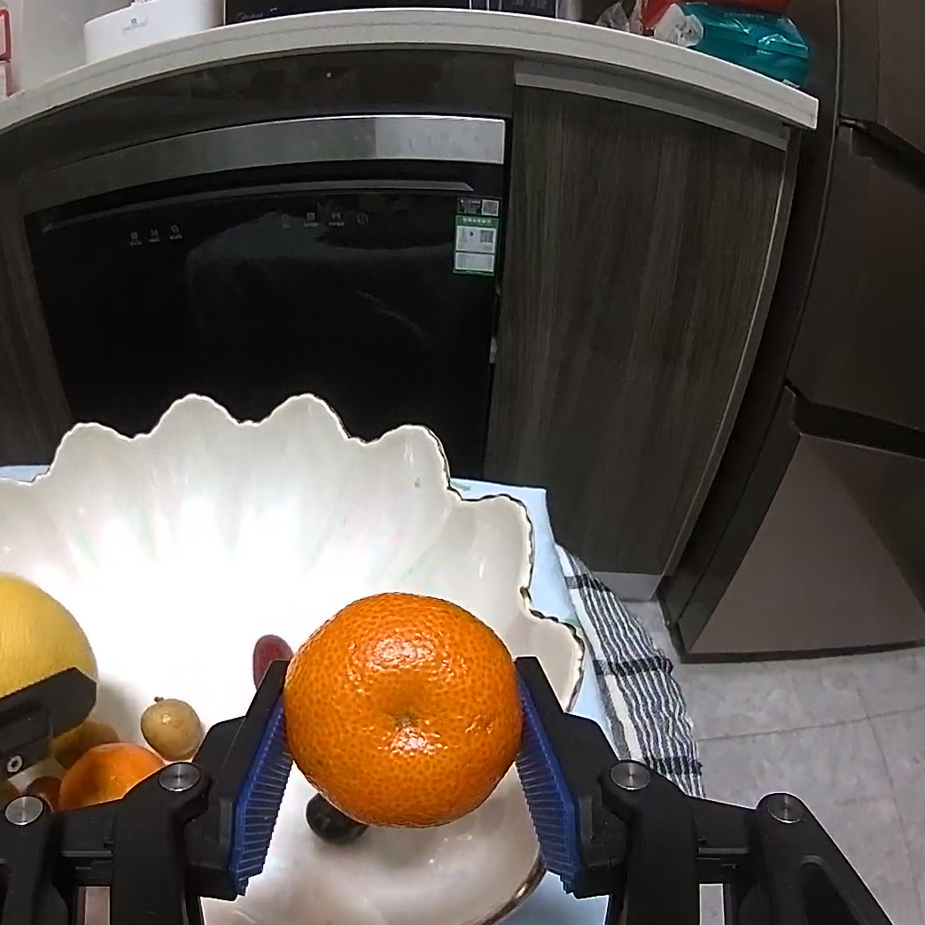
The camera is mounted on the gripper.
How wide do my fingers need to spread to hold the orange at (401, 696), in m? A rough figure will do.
I'd say 0.04 meters.

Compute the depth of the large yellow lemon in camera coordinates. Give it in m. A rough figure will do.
Approximately 0.13 meters.

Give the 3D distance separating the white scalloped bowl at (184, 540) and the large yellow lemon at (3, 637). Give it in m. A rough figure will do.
Approximately 0.14 meters.

